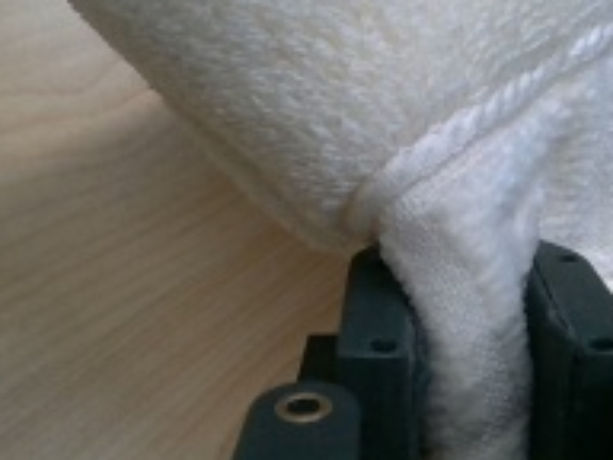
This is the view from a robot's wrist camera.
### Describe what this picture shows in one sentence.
A black gripper pinches the edge of a fluffy white cloth above a light wood-grain surface.

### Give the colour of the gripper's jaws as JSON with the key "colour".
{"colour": "black"}

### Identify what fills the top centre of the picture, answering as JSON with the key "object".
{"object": "fluffy cloth"}

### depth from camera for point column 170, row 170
~211 mm

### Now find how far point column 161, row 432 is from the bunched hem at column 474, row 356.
~100 mm

